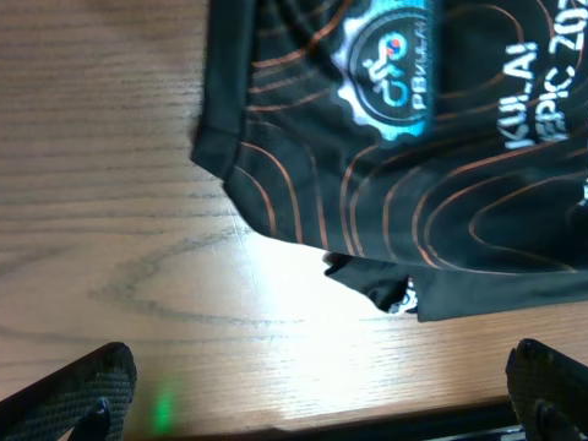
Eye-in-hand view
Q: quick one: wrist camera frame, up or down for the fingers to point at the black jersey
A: The gripper should go up.
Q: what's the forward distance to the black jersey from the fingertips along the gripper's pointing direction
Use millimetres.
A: It's 103 mm.
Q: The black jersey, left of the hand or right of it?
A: Right, as far as I can tell.
